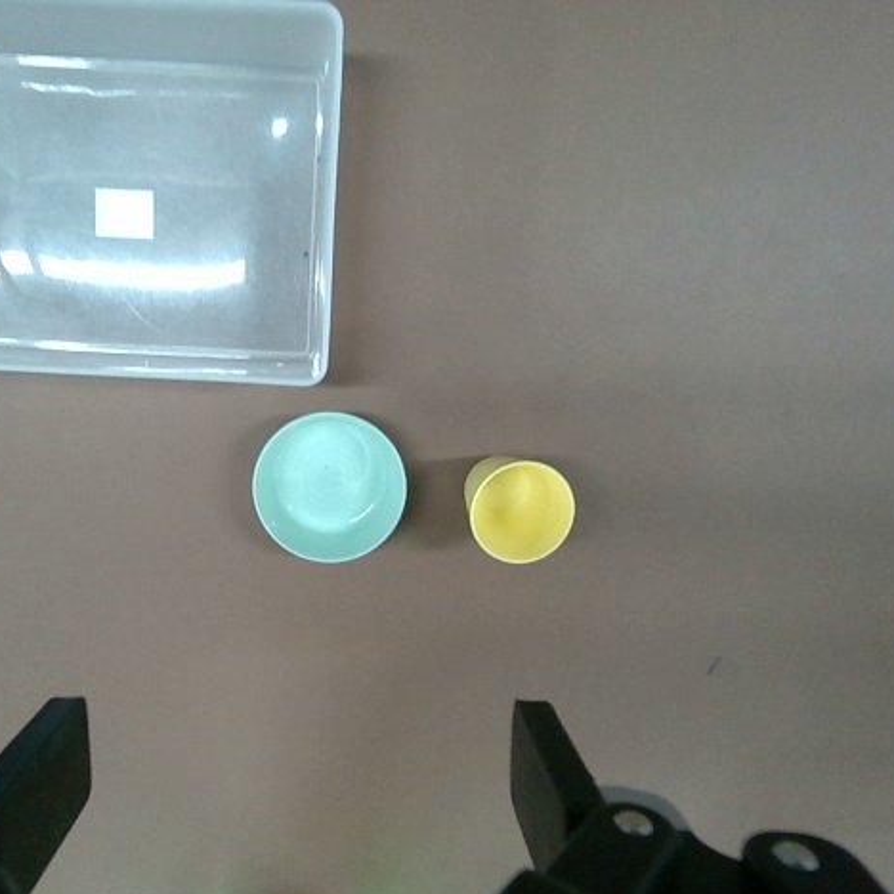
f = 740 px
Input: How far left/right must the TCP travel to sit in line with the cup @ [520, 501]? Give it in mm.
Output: 145mm right.
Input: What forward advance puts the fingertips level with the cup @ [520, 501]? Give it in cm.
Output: 41.2cm.
